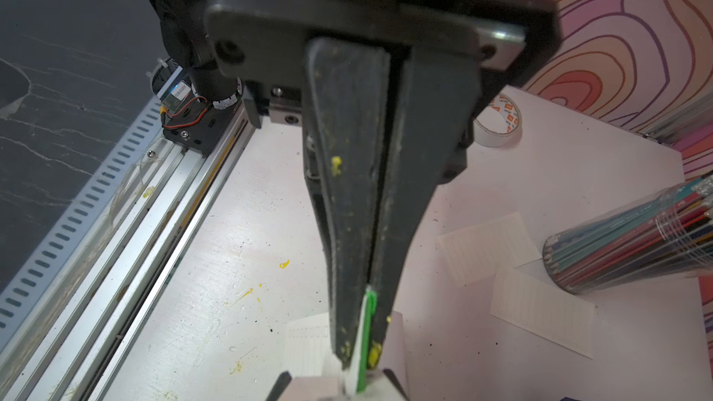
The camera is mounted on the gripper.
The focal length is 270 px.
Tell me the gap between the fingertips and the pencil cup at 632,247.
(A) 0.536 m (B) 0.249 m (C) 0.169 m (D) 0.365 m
(D) 0.365 m

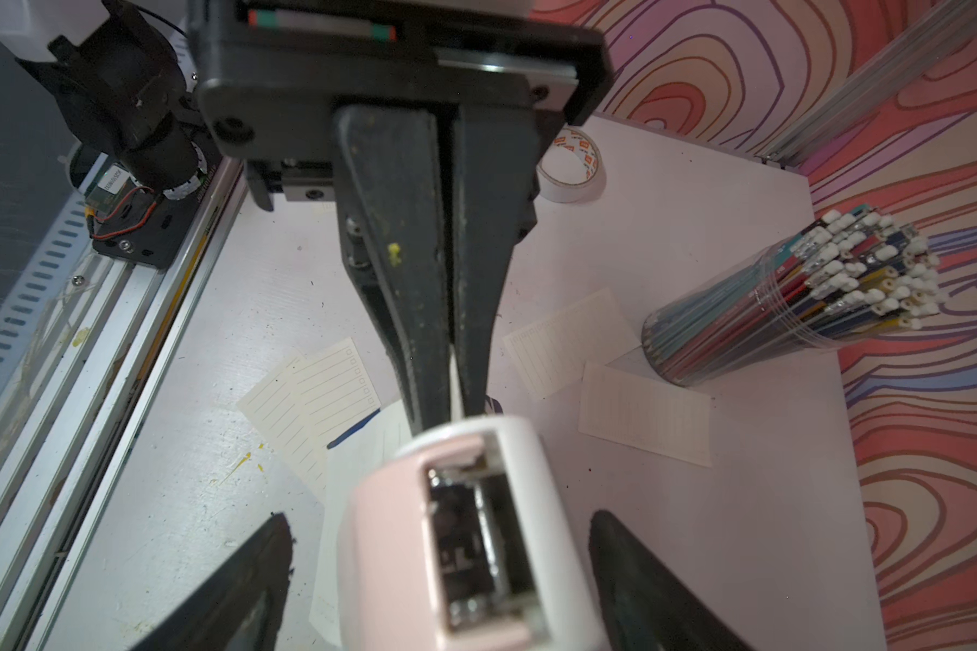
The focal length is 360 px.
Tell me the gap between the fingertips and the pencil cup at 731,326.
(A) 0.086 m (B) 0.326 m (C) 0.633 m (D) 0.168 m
(B) 0.326 m

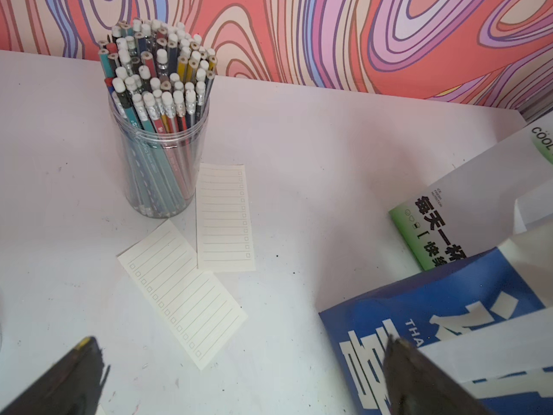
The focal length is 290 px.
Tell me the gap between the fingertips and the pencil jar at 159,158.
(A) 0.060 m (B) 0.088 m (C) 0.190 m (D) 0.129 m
(C) 0.190 m

